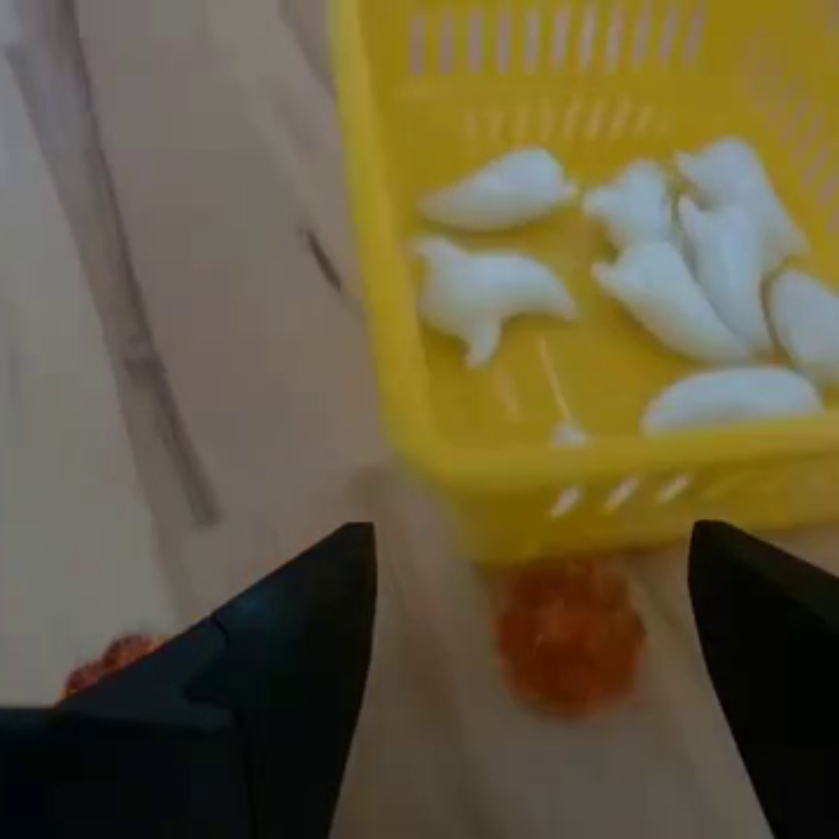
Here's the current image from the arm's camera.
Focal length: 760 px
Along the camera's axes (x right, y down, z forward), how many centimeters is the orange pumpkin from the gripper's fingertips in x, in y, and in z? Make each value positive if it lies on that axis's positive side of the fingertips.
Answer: (0.6, 1.4, 0.7)
